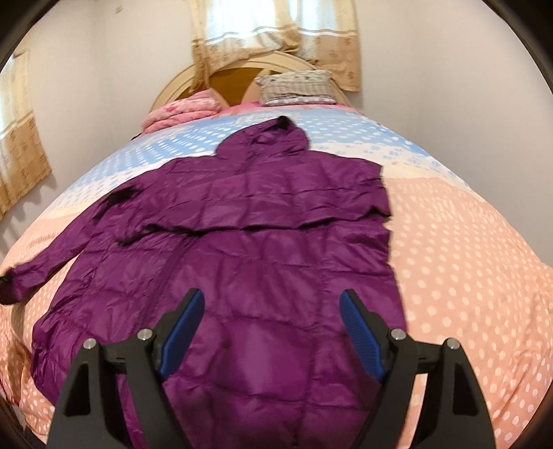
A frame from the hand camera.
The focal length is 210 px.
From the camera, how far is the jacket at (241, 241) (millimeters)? ~216 mm
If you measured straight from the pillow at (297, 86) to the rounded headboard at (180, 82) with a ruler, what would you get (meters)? ~1.039 m
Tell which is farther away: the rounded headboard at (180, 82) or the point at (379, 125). The rounded headboard at (180, 82)
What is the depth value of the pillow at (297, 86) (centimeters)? ~128.6 cm
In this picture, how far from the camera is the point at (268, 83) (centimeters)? ~132.8 cm
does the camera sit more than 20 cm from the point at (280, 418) No
